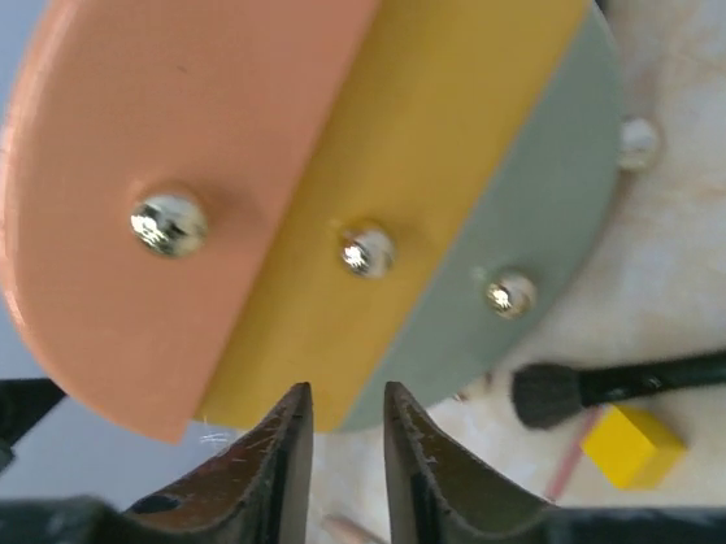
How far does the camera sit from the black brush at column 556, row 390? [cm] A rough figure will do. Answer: 27
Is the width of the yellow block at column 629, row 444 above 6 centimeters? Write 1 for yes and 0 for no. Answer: 0
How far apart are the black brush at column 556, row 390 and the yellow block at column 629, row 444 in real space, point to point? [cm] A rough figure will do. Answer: 5
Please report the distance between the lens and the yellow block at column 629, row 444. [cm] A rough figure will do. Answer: 23
